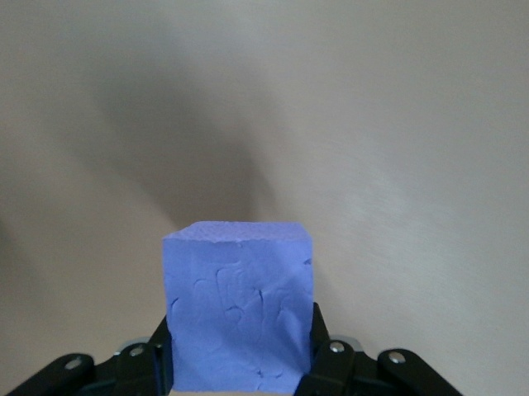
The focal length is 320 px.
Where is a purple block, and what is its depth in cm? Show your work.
Position in the image: (237, 278)
Endpoints: (167, 307), (312, 307)
Span in pixels = 312 - 167 = 145 px
Physical span ≈ 5.9 cm
Distance from the camera = focal length * physical span / span in pixels = 320 * 5.9 / 145 = 13.0 cm
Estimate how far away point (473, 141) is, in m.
0.233
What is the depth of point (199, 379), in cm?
13.3
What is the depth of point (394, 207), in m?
0.245
